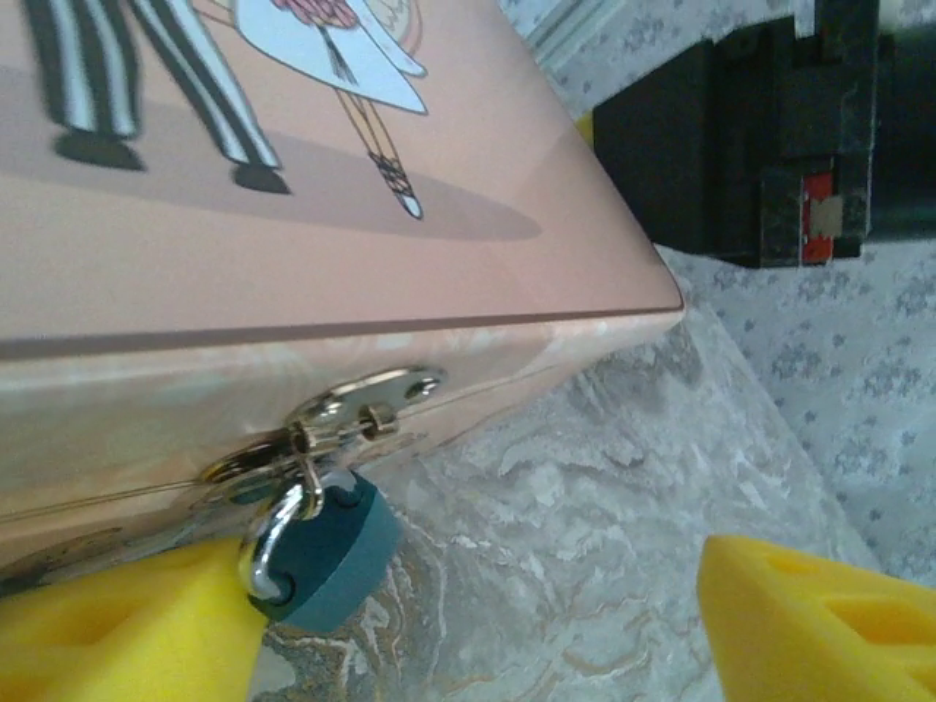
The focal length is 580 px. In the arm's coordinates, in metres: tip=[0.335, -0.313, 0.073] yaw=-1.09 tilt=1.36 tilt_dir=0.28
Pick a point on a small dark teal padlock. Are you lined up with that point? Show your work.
Small dark teal padlock: pixel (316, 552)
Where the gripper would land, going straight down: (299, 658)
Error right in the picture ≈ -0.026 m (as if seen from straight overhead; perspective puts the point's pixel right of the landing spot)
Error up in the picture ≈ -0.004 m
Picture right, in the arm's axes = (cos(yaw), sin(yaw)) = (cos(-1.09), sin(-1.09)) = (0.462, -0.887)
Picture up, in the arm's axes = (-sin(yaw), cos(yaw)) = (0.887, 0.462)
Move = error right × picture right + error up × picture up = -0.026 × (0.462, -0.887) + (-0.004) × (0.887, 0.462) = (-0.016, 0.021) m
Target = tip + move = (0.335, -0.313) + (-0.016, 0.021) = (0.319, -0.292) m
Distance to move = √((-0.016)² + 0.021²) = 0.026 m
Lined up (within 0.02 m)? 0.026 ≥ 0.02, so no
